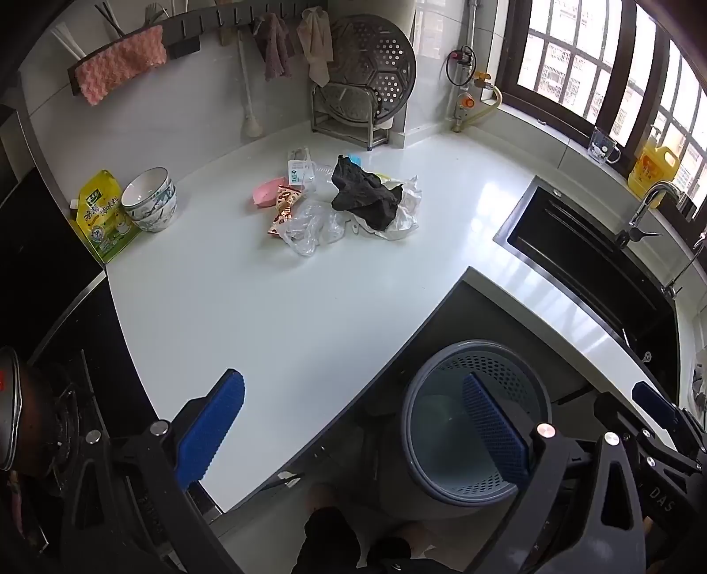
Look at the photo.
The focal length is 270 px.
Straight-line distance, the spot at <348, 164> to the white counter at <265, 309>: twenty-eight centimetres.
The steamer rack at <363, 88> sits forty-nine centimetres from the camera.
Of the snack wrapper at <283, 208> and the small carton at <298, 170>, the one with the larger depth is the small carton.
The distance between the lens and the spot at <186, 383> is twenty-nine centimetres.
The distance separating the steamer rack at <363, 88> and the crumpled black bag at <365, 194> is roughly thirty-four centimetres.
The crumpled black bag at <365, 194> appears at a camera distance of forty centimetres.
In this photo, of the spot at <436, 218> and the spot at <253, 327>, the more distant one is the spot at <436, 218>.
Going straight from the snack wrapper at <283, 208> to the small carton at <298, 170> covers fifteen centimetres.
